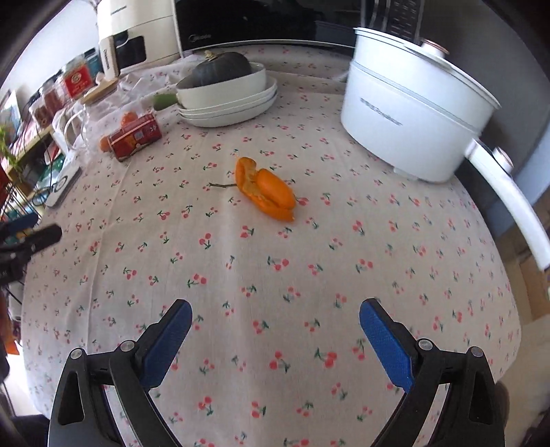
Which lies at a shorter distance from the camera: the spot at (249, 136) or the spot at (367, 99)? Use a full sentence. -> When the spot at (249, 136) and the spot at (367, 99) are compared by distance to the camera, the closer is the spot at (367, 99).
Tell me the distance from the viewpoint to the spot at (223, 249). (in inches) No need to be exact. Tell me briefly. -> The depth of the spot at (223, 249) is 8 inches.
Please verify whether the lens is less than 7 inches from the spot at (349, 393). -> yes
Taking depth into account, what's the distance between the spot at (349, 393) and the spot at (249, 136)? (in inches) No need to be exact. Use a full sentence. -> The distance separating the spot at (349, 393) and the spot at (249, 136) is roughly 13 inches.
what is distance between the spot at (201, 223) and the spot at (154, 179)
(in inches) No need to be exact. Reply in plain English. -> Straight-line distance, the spot at (201, 223) to the spot at (154, 179): 4 inches.
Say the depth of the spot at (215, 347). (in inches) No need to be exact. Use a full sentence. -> The camera sees the spot at (215, 347) at a depth of 6 inches.
